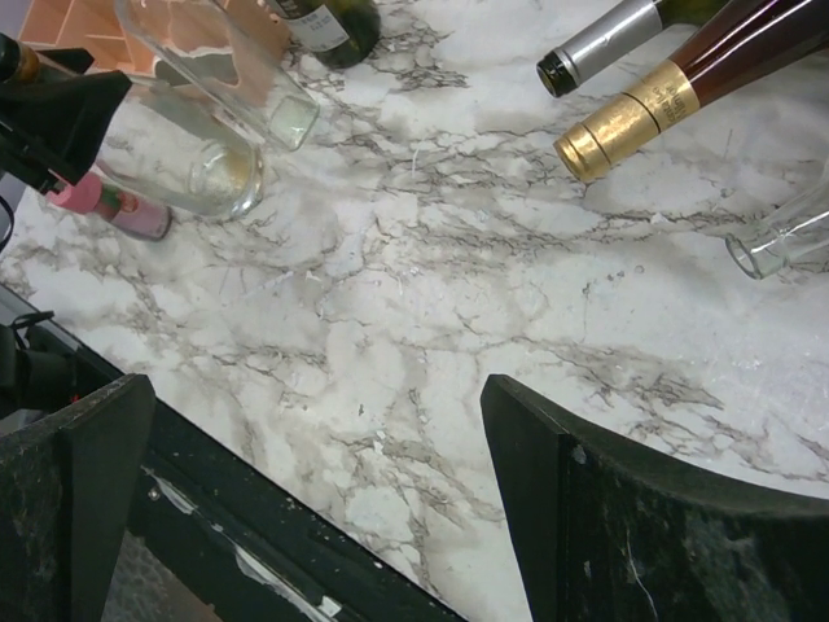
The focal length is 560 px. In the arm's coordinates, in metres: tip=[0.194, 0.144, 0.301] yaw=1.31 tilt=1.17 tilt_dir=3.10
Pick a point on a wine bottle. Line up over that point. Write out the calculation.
Wine bottle: at (764, 33)
Where the gripper would land: (523, 428)
Gap right in the picture: about 0.145 m
Gap up in the picture: about 0.162 m
Picture right, in the arm's axes = (cos(yaw), sin(yaw)) = (cos(1.31), sin(1.31)) = (0.258, 0.966)
Picture up, in the arm's axes = (-sin(yaw), cos(yaw)) = (-0.966, 0.258)
Move = gap right * picture right + gap up * picture up = 0.145 * (0.258, 0.966) + 0.162 * (-0.966, 0.258) = (-0.119, 0.182) m
New position = tip + move = (0.194, 0.144) + (-0.119, 0.182) = (0.075, 0.326) m
Distance to move = sqrt((-0.119)^2 + 0.182^2) = 0.217 m
Lined up to begin with (within 0.02 m)? 0.217 >= 0.02, so no
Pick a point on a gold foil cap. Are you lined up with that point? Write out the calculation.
Gold foil cap: at (604, 139)
Where the gripper would land: (523, 428)
Gap right in the picture: about 0.077 m
Gap up in the picture: about 0.132 m
Picture right, in the arm's axes = (cos(yaw), sin(yaw)) = (cos(1.31), sin(1.31)) = (0.258, 0.966)
Picture up, in the arm's axes = (-sin(yaw), cos(yaw)) = (-0.966, 0.258)
Move = gap right * picture right + gap up * picture up = 0.077 * (0.258, 0.966) + 0.132 * (-0.966, 0.258) = (-0.108, 0.108) m
New position = tip + move = (0.194, 0.144) + (-0.108, 0.108) = (0.086, 0.252) m
Distance to move = sqrt((-0.108)^2 + 0.108^2) = 0.153 m
Lined up (within 0.02 m)? 0.153 >= 0.02, so no
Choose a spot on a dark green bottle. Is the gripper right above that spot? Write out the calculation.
Dark green bottle: at (321, 33)
Where the gripper would land: (523, 428)
Gap right in the picture: about -0.125 m
Gap up in the picture: about 0.333 m
Picture right, in the arm's axes = (cos(yaw), sin(yaw)) = (cos(1.31), sin(1.31)) = (0.258, 0.966)
Picture up, in the arm's axes = (-sin(yaw), cos(yaw)) = (-0.966, 0.258)
Move = gap right * picture right + gap up * picture up = -0.125 * (0.258, 0.966) + 0.333 * (-0.966, 0.258) = (-0.354, -0.035) m
New position = tip + move = (0.194, 0.144) + (-0.354, -0.035) = (-0.160, 0.109) m
Distance to move = sqrt((-0.354)^2 + (-0.035)^2) = 0.356 m
Lined up (within 0.02 m)? 0.356 >= 0.02, so no
